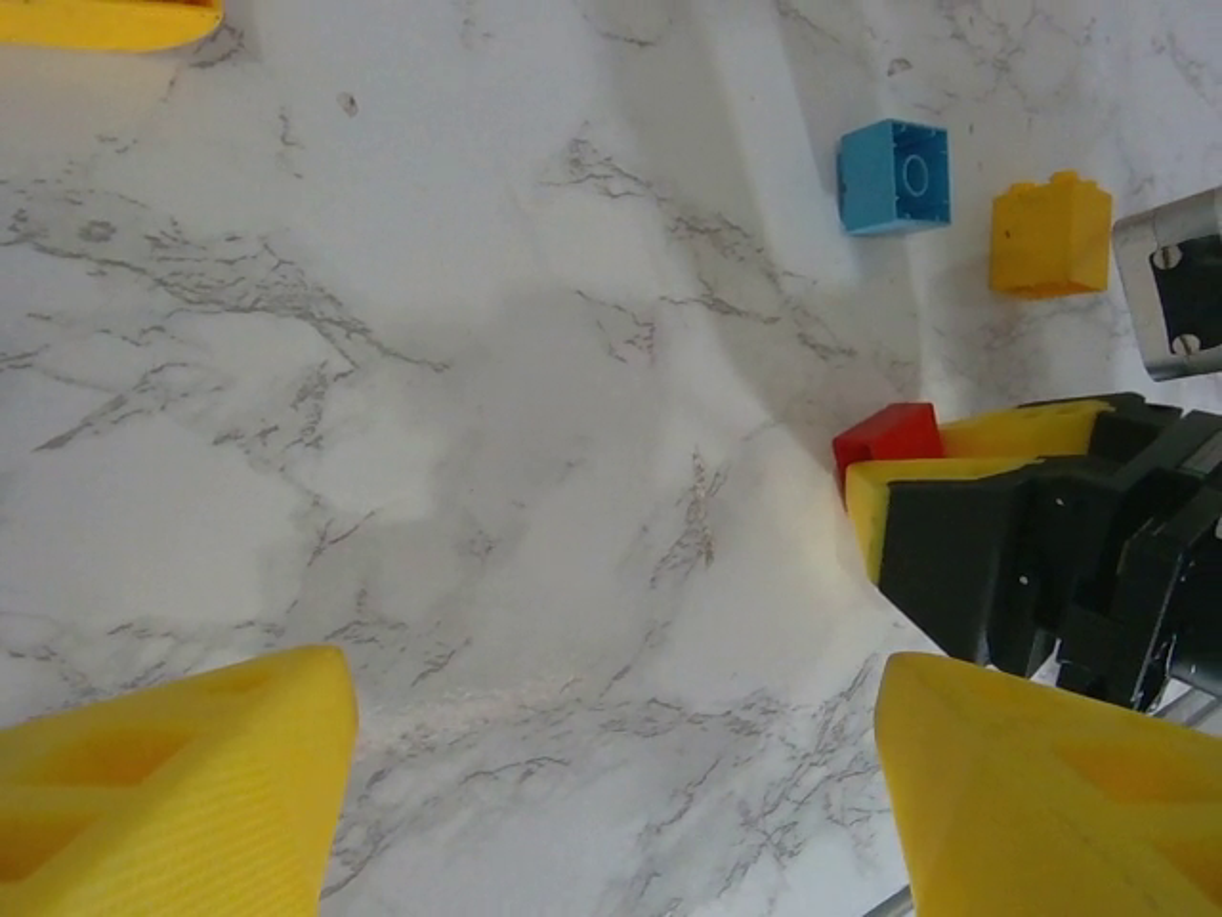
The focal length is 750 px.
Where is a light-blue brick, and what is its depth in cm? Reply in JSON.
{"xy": [894, 176], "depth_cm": 23.8}
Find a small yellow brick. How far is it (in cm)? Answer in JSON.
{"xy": [1049, 234], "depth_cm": 28.7}
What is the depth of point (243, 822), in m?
0.069
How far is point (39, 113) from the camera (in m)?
0.132
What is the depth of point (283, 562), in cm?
15.9
